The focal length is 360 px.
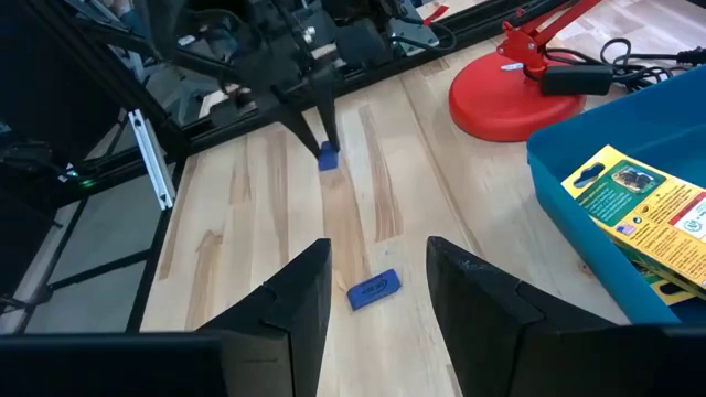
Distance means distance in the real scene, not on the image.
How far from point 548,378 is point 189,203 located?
532 millimetres

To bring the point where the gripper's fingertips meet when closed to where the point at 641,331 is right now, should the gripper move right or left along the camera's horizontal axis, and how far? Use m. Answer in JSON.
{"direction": "right", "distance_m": 0.022}

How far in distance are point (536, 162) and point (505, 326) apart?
0.256 metres

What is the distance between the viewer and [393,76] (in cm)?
54.5

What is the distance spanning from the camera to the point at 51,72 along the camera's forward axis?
0.604 meters

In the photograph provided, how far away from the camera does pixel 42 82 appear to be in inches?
23.60

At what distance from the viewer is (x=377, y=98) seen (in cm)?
52.1

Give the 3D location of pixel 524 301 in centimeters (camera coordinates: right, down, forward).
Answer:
(3.3, 2.0, 6.8)

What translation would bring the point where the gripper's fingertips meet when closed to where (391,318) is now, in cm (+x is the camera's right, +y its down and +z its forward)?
(2.4, 8.6, 20.4)

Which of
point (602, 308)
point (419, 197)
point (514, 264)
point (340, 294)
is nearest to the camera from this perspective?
point (602, 308)

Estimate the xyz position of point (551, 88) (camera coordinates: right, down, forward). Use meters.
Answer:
(0.204, -0.111, 0.366)

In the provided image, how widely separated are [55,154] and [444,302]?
74.0cm

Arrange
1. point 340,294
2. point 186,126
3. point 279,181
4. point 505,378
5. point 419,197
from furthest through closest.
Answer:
point 186,126
point 279,181
point 419,197
point 340,294
point 505,378

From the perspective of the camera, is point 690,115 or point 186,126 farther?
point 186,126

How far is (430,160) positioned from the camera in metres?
0.411

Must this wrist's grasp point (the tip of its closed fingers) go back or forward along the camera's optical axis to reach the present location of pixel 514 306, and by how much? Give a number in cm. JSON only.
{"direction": "back", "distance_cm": 4.2}

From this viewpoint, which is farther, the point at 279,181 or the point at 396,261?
the point at 279,181

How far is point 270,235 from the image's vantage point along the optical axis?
1.390 feet

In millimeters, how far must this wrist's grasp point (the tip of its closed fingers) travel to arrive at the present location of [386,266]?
243

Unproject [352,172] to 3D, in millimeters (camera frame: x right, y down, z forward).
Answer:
(2, -31, 443)

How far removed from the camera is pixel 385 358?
293 mm

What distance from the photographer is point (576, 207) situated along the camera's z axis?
0.251 m

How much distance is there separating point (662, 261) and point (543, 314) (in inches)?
9.75

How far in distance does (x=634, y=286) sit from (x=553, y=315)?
0.208m

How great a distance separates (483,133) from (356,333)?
0.248 meters

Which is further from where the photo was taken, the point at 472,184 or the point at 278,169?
the point at 278,169

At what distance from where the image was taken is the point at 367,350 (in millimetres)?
303
